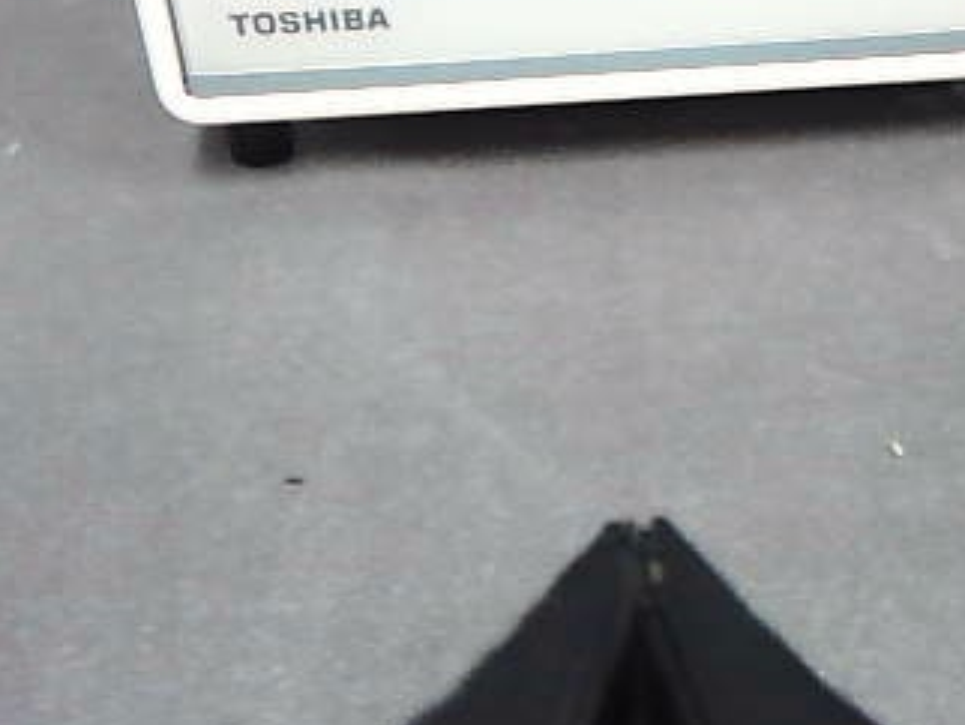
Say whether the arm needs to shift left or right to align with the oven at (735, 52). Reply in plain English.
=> Right!
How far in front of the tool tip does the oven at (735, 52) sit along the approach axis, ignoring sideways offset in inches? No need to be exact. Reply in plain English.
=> Approx. 11 inches.
